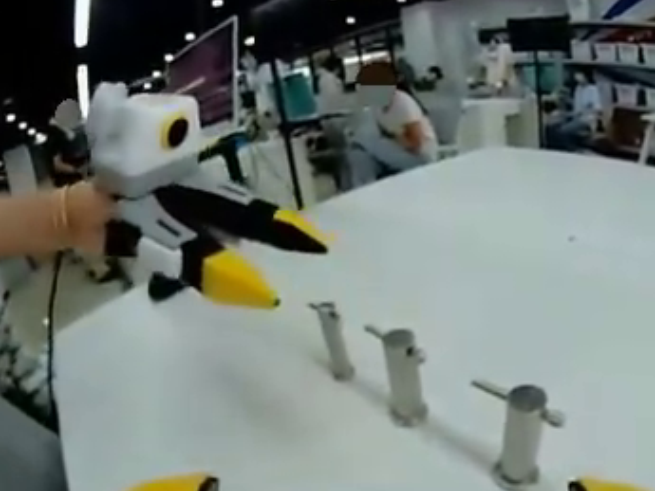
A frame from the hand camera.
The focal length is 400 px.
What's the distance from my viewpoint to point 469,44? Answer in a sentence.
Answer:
The depth is 5.24m.
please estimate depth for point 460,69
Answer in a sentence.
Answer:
I'd estimate 5.26m.
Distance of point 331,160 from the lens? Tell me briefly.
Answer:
About 3.10m from the camera.
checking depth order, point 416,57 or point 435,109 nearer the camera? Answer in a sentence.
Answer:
Pretty sure it's point 435,109.
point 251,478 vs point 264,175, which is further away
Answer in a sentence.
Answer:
Point 264,175 is farther.
